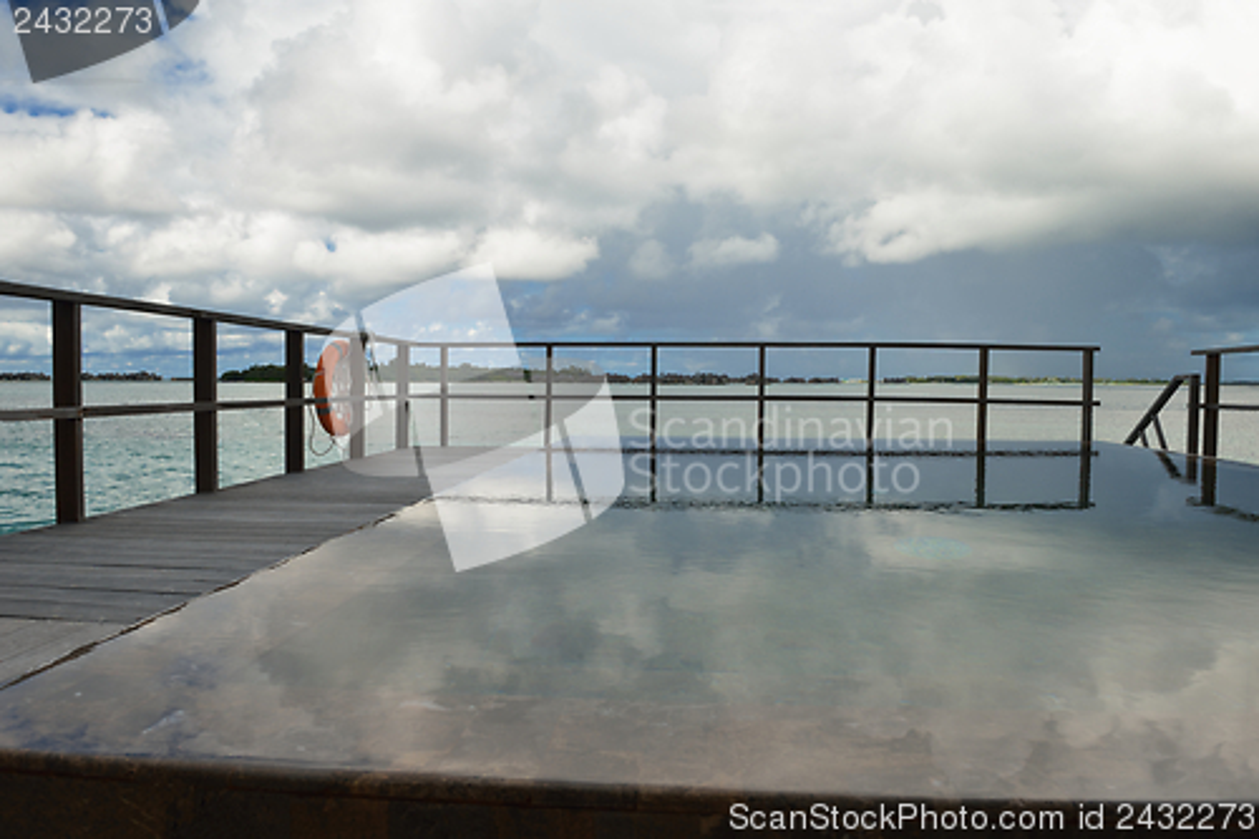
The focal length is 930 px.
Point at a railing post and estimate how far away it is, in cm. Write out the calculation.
Location: (69, 401)
Endpoints: (66, 301), (71, 522)
Apparent size = sqrt((71 - 66)^2 + (522 - 301)^2) = 221 px
Physical size: about 102.1 cm
Distance = focal length * physical size / apparent size = 930 * 102.1 / 221 = 429.7 cm
